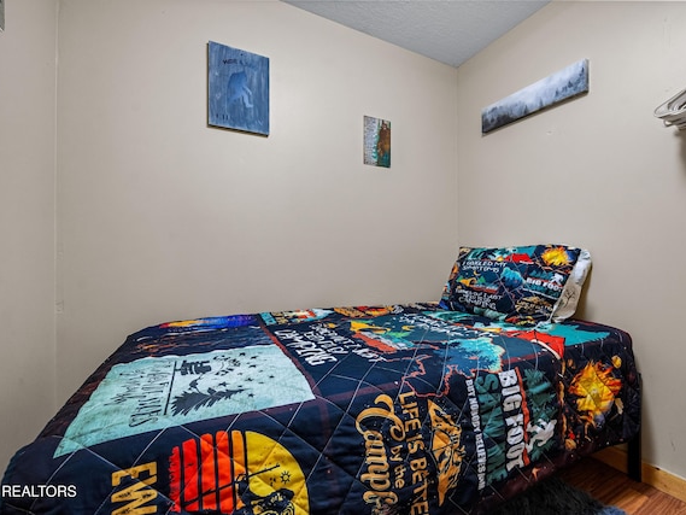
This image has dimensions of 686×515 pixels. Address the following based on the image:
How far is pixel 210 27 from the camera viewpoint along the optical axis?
160cm

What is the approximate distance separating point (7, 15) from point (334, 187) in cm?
141

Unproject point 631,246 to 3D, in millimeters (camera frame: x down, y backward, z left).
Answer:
(-48, -1321, -1290)

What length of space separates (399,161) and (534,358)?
1500mm

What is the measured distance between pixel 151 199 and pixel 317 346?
1101mm

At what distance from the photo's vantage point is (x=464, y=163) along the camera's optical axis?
7.26ft

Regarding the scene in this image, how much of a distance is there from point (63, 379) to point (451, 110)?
9.08 ft

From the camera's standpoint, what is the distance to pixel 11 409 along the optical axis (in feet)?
3.42

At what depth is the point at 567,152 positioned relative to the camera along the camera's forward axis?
5.16ft

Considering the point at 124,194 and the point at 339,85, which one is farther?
the point at 339,85

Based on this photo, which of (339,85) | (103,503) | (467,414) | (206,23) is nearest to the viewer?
(103,503)

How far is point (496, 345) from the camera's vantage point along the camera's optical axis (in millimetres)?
1061

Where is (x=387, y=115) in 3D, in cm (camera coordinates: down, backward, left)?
(-96, -205, -31)

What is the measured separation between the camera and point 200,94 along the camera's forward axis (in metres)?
1.59

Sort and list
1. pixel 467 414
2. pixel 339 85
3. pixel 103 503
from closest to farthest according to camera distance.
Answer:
pixel 103 503 → pixel 467 414 → pixel 339 85

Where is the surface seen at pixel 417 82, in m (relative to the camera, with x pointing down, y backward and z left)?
(-1.24, -2.15, -0.53)

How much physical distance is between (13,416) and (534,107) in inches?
105

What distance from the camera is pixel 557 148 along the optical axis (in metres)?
1.62

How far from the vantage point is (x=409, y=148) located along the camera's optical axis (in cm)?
213

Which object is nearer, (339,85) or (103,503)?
(103,503)

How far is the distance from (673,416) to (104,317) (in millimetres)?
2486

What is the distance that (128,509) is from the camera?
20.7 inches

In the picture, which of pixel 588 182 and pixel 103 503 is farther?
pixel 588 182
